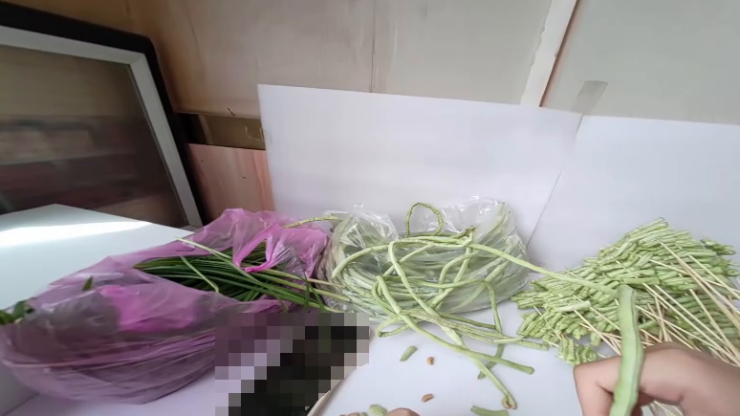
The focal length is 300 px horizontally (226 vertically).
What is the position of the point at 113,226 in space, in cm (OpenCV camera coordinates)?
(-31.0, 3.4, 40.5)

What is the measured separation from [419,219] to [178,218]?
0.51 metres

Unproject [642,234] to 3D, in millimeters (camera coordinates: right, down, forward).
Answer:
(359, 45, 347)

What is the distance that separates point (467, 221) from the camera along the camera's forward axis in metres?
0.49

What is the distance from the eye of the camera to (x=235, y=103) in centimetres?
61.1

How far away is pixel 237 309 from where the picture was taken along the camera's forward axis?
0.29 metres

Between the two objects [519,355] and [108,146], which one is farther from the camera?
[108,146]

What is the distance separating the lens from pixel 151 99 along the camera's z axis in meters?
0.58

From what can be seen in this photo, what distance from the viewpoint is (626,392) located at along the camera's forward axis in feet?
0.36

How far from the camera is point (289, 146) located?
22.86 inches

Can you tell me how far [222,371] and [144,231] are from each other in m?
0.24

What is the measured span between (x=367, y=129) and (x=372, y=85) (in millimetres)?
87

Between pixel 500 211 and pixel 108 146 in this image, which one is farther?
pixel 108 146

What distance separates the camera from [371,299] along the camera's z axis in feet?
1.24

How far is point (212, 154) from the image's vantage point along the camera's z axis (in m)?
0.66

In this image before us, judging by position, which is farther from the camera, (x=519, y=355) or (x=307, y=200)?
(x=307, y=200)

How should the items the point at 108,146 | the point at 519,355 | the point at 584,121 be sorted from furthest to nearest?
1. the point at 108,146
2. the point at 584,121
3. the point at 519,355

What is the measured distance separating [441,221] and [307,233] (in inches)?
10.17

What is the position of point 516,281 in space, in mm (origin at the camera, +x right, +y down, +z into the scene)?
(224, 149, 416)

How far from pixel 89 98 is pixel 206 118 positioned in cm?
17.7

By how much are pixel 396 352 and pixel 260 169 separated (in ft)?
1.69

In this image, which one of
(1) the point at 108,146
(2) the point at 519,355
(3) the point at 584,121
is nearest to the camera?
(2) the point at 519,355

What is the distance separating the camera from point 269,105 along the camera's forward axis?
1.844 feet
